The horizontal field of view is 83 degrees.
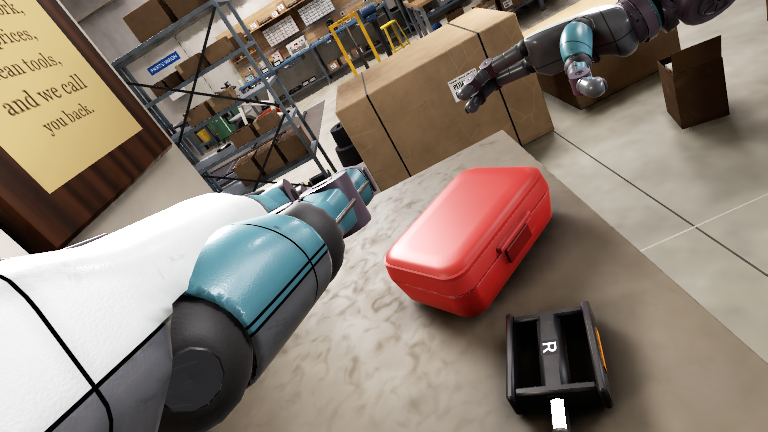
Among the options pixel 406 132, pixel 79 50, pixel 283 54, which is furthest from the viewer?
pixel 283 54

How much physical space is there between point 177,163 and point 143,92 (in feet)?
11.465

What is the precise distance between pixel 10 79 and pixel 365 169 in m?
0.579

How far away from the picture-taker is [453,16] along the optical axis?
6.754 m

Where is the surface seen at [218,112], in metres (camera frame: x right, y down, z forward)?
(-1.333, -0.834, 3.500)

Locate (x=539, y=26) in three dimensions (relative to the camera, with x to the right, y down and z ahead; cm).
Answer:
(125.3, -152.8, 350.2)

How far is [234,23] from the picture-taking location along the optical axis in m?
9.448

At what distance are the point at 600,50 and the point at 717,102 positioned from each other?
7.588 feet

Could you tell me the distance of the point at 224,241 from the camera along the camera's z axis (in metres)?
0.109

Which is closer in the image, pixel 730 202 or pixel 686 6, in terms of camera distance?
pixel 686 6

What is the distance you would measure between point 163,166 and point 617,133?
8.747 ft

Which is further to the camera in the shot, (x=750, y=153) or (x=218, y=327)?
(x=750, y=153)

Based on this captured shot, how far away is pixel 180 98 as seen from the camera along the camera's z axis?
10.078 m

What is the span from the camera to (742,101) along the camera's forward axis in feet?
7.703

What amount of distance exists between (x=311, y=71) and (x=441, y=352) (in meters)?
10.330

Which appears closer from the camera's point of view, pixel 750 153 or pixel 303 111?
pixel 750 153

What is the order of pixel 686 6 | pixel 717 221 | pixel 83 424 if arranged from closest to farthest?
pixel 83 424
pixel 686 6
pixel 717 221

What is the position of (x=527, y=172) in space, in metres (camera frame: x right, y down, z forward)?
(0.178, -0.054, 0.539)

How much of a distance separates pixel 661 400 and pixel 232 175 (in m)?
6.559

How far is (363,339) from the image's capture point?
0.554 metres

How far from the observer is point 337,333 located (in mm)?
589

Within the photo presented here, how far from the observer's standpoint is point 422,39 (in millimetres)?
3495

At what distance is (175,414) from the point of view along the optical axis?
0.083 m
